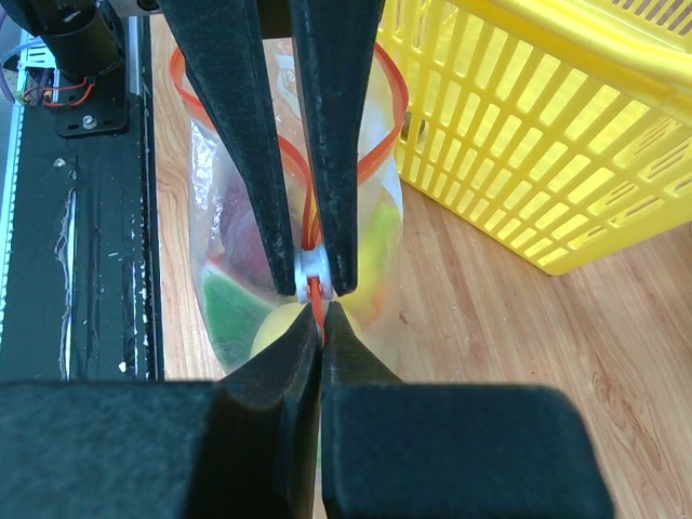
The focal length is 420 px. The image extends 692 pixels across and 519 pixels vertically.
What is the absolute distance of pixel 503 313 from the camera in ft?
1.24

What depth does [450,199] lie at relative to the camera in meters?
0.39

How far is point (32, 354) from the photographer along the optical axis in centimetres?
34.3

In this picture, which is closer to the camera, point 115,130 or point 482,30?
point 482,30

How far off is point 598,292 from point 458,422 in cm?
42.5

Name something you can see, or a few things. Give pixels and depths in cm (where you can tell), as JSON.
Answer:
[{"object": "zipper", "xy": [384, 141]}, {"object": "small white slider", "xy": [310, 265], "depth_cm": 10.8}]

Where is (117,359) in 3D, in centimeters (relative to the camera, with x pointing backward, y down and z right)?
(-34.7, 8.5, -18.8)

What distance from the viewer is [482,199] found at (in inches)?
13.94

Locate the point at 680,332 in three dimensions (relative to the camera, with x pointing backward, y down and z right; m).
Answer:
(-0.376, 0.068, 0.306)

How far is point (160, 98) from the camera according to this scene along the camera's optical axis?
1.510 ft

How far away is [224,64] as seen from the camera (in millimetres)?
77

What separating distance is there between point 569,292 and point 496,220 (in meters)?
0.10

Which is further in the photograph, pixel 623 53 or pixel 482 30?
pixel 482 30

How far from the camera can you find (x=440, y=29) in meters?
0.24

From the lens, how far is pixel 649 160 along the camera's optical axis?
0.735 ft

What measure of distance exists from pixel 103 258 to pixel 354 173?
0.36 meters

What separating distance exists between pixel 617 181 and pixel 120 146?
0.44 meters

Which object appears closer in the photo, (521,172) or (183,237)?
(521,172)
